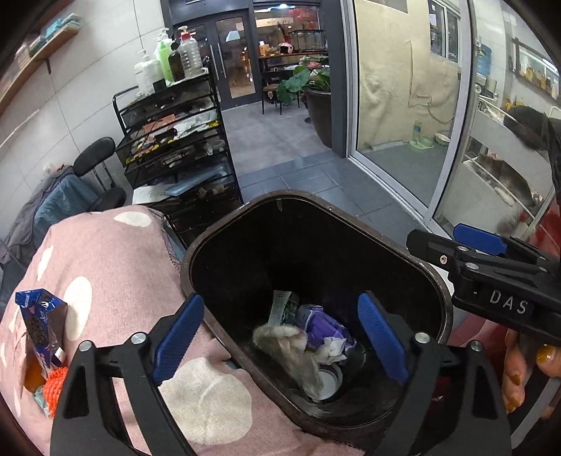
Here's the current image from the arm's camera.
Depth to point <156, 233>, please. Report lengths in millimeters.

Around 289 millimeters.

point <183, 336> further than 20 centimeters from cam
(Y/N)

N.

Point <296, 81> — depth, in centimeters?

Around 151.3 centimeters.

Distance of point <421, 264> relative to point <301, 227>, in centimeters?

Around 18.4 centimeters.

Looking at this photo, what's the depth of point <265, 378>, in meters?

Around 0.147 meters.

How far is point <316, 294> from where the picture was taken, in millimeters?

Around 436 millimeters.

